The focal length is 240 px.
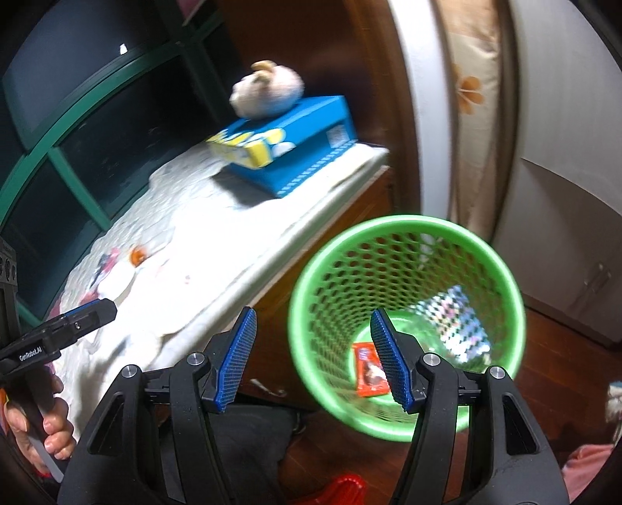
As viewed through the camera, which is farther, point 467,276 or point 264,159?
point 467,276

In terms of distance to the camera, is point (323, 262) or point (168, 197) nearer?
point (323, 262)

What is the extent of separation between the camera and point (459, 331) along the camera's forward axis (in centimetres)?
32.6

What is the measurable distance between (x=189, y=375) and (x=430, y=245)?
329 millimetres

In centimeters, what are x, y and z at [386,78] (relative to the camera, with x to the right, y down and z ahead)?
(10.0, -23.7, 25.5)

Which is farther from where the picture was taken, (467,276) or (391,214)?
(391,214)

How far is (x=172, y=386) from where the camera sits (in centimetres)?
5.8

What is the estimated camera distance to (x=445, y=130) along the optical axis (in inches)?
20.04

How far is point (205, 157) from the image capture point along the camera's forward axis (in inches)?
24.63

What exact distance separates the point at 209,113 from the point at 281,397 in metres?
0.97

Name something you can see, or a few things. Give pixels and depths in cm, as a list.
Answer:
- flowered curtain (470, 89): 35.8 cm
- orange snack wrapper (365, 368): 39.8 cm

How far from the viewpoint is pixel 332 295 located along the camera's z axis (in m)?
0.34

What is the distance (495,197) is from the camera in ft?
2.12

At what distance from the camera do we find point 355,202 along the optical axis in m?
0.33

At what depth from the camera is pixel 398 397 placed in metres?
0.07

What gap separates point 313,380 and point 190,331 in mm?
141

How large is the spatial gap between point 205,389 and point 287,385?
40.5 centimetres

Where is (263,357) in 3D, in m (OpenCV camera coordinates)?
(-0.073, 0.157, 0.322)
